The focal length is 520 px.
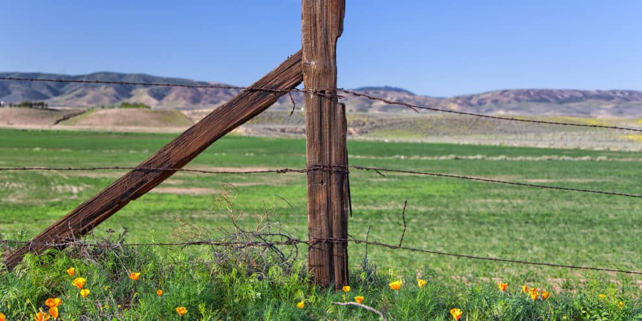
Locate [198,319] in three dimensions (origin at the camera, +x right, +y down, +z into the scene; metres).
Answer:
(-0.64, 0.83, 2.74)

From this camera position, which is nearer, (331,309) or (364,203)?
(331,309)

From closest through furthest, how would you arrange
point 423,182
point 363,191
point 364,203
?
point 364,203 < point 363,191 < point 423,182

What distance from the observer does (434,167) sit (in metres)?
34.5

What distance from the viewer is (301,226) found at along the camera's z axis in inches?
501

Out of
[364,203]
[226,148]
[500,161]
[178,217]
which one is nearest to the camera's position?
[178,217]

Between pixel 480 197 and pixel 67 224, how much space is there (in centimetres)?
1805

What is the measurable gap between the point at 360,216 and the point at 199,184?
10.9 meters

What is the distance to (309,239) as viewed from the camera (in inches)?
124

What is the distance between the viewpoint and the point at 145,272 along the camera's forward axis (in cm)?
321

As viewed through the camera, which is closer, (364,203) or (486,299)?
(486,299)

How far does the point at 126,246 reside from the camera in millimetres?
3436

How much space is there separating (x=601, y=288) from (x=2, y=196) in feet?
65.4

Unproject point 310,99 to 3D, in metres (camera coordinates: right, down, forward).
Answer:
(-0.06, -0.36, 3.11)

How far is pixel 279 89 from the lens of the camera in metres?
3.16

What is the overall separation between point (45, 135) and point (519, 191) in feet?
212

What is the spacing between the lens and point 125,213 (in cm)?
1486

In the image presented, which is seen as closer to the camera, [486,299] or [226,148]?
[486,299]

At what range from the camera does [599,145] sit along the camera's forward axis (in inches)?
2398

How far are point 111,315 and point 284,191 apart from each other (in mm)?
18512

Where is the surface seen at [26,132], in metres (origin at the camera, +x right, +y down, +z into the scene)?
(-43.04, -4.08, 76.81)

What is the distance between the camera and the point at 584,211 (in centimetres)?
1600

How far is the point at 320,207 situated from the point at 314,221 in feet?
0.31
